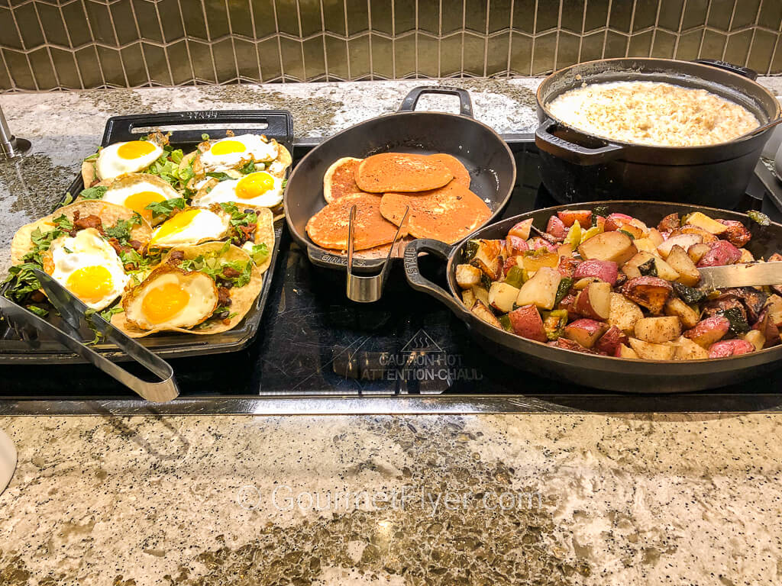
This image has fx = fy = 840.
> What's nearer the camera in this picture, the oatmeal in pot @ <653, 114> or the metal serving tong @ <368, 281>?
the metal serving tong
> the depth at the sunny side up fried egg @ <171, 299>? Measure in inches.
approx. 34.3 inches
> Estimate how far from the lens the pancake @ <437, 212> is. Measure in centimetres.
approx. 102.2 centimetres
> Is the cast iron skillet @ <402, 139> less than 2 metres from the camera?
yes
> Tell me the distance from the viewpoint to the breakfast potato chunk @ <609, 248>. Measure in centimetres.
approx. 84.0 centimetres
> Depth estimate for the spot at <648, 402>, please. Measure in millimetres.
approx. 807 millimetres
